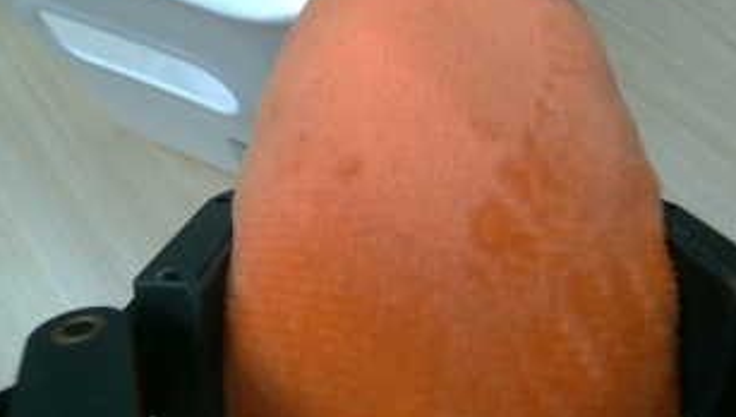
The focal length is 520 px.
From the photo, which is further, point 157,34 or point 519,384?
point 157,34

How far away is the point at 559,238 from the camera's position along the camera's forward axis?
0.06 m

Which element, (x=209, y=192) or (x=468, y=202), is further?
(x=209, y=192)

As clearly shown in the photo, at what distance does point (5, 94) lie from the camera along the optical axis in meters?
0.31

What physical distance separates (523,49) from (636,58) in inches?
10.99

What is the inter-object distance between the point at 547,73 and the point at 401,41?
2.0 cm

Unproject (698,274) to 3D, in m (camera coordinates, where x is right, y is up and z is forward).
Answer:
(0.045, -0.009, 0.070)

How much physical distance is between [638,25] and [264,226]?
32.5 centimetres

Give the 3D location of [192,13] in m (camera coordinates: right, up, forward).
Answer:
(-0.048, 0.054, 0.142)

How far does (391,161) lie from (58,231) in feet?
0.88

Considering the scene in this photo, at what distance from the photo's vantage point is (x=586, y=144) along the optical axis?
0.07 meters

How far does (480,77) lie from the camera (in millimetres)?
68

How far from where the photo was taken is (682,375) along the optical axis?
2.89 inches

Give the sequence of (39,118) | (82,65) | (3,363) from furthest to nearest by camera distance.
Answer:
(39,118) → (3,363) → (82,65)

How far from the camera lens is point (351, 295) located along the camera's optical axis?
63 mm

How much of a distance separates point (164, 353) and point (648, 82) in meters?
0.31

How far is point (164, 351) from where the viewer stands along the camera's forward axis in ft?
0.23

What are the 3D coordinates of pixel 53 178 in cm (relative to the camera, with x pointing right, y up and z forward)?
(-17.0, 1.7, 28.7)

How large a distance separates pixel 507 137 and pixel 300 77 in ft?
0.10

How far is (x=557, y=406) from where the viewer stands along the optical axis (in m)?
0.06

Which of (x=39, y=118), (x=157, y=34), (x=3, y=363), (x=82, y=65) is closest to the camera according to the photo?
(x=157, y=34)

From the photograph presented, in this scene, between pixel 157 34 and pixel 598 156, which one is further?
pixel 157 34

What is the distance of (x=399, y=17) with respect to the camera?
0.234 ft
